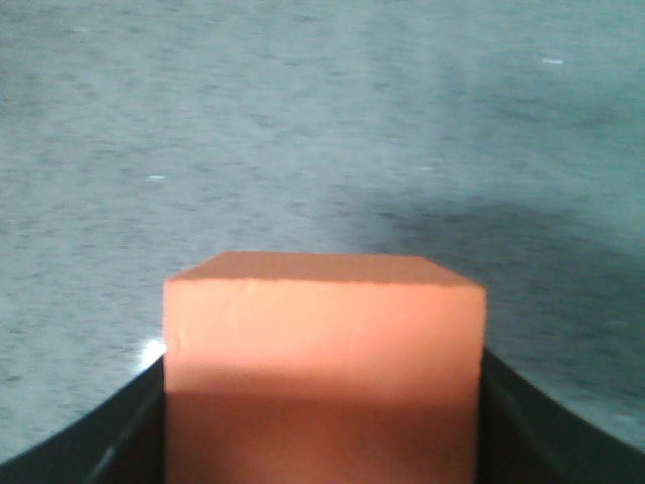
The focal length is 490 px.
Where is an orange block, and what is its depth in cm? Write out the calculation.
Pixel: (318, 368)
Opposite edges: (165, 368), (480, 368)
Span in the image = 480 − 165 = 315 px
True span ≈ 5.7 cm
Depth = focal length × true span / span in the image = 490 × 5.7 / 315 = 8.9 cm
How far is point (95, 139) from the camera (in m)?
0.268
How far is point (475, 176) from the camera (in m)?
0.231
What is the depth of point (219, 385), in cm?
9.1
